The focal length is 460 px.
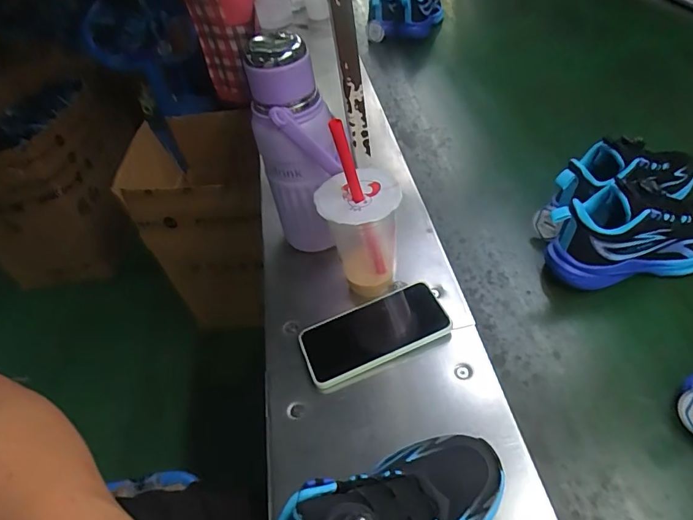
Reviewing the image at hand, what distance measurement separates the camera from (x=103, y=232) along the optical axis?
175.8 centimetres

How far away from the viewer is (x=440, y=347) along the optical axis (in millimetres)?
497

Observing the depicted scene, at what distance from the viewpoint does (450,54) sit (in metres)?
1.085

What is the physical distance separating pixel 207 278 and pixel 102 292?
1.960 ft

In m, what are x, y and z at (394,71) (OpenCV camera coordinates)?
(0.112, -0.436, 1.054)

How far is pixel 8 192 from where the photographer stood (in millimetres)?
1552

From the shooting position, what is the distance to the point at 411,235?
635 mm

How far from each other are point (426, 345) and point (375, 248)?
0.121 metres

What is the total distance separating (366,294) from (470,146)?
368 mm

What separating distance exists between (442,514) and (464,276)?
1.022 ft

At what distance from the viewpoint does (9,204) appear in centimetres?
156.8

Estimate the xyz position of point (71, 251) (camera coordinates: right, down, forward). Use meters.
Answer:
(-1.048, -0.032, 1.812)

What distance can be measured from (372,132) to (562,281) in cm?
41.8

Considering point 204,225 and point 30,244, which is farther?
point 30,244

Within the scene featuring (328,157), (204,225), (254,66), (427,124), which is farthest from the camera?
(204,225)

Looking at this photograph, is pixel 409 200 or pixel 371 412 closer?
pixel 371 412

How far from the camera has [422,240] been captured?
0.624 meters

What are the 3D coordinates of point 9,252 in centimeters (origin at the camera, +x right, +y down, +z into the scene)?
(-128.3, -2.9, 181.9)

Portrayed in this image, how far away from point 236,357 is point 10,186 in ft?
3.049

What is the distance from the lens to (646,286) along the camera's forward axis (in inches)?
21.02

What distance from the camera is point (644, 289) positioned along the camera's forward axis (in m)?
0.531

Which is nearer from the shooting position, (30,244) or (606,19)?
(606,19)

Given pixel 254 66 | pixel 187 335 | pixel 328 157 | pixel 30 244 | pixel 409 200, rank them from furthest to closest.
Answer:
pixel 30 244 > pixel 187 335 > pixel 409 200 > pixel 328 157 > pixel 254 66
